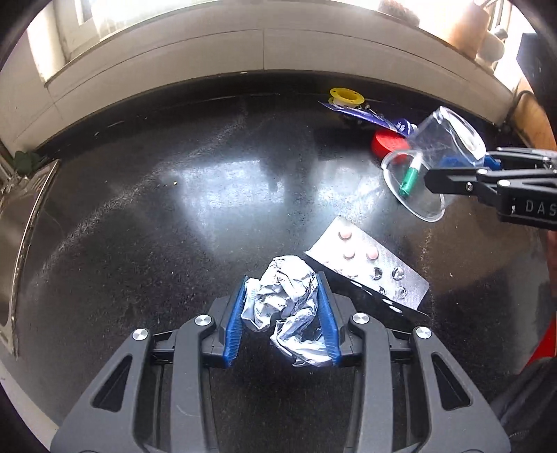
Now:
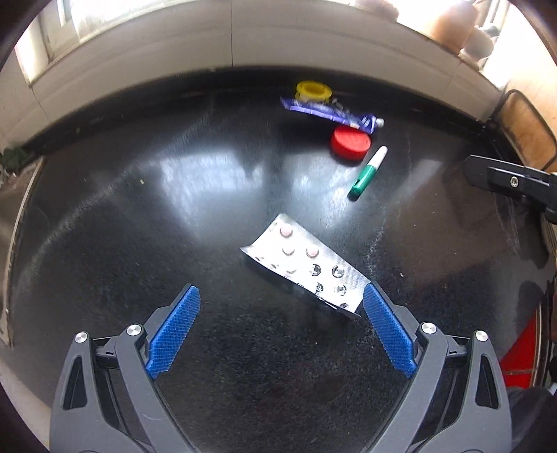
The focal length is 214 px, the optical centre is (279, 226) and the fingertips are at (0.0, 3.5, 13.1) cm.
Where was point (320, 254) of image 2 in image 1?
[380, 257]
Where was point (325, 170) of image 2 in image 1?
[367, 174]
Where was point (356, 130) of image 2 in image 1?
[395, 134]
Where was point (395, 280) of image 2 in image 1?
[447, 281]
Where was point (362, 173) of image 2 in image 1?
[406, 176]
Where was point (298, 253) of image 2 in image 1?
[359, 257]
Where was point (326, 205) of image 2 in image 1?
[373, 208]
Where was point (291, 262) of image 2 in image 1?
[352, 266]
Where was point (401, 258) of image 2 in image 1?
[449, 259]
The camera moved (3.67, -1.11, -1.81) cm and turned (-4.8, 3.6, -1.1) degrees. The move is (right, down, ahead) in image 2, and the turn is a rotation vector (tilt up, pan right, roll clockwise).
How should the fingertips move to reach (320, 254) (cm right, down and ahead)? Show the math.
Same point in image 1: (380, 257)
Lens distortion: too large to triangulate
Depth by eye ≈ 19.2 cm
Right of the camera = (x − centre x) × depth / focal length = (320 − 279) × 19.2 / 214 = 3.7 cm
Down from the camera = (y − centre y) × depth / focal length = (254 − 226) × 19.2 / 214 = 2.5 cm
From the fingertips = (right, down, depth) − fingertips = (3.7, 2.5, 19.2) − (0.0, 3.5, 13.1) = (3.7, -1.0, 6.1) cm
Would the fingertips close on that exact spot? no
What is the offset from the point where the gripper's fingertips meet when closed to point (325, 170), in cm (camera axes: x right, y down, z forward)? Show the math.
Same point in image 1: (367, 174)
Lens distortion: too large to triangulate
Depth by eye ≈ 23.9 cm
Right of the camera ≈ 5.4 cm
Down from the camera ≈ -6.5 cm
From the fingertips = (right, down, depth) − fingertips = (5.4, -6.5, 23.9) − (0.0, 3.5, 13.1) = (5.4, -10.0, 10.8) cm
Would the fingertips close on that exact spot? no
